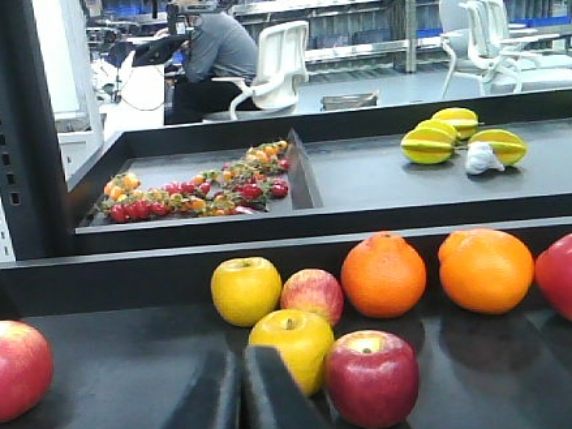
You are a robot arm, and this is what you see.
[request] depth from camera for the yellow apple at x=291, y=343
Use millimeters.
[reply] 584 mm
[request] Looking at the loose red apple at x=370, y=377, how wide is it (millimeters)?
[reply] 77 mm
